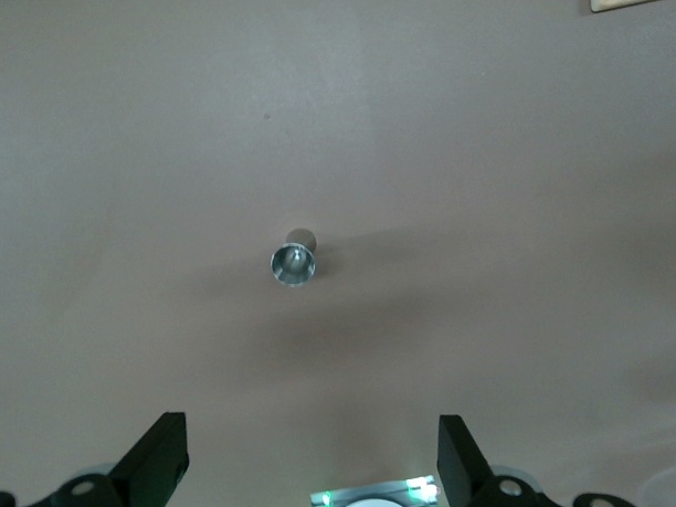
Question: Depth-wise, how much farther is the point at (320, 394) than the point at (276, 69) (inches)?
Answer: 4.2 inches

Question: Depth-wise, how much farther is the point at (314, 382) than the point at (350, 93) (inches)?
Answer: 3.7 inches

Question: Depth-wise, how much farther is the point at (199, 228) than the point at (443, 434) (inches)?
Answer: 17.1 inches

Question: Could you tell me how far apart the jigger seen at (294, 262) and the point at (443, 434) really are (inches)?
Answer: 17.0 inches

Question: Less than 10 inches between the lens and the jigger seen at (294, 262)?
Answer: no

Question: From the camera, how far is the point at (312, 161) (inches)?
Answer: 21.8 inches

